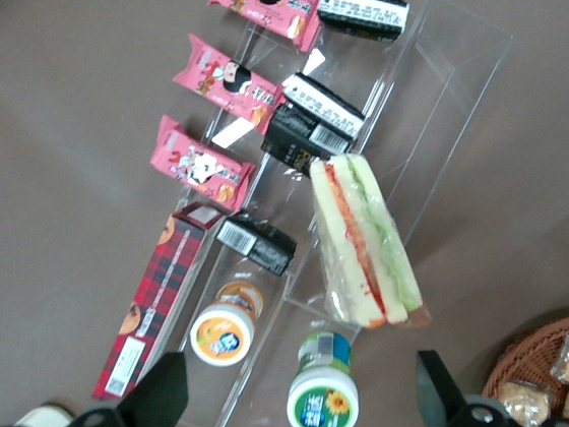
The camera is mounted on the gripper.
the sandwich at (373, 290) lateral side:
Right.
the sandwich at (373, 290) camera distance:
26.0 centimeters.
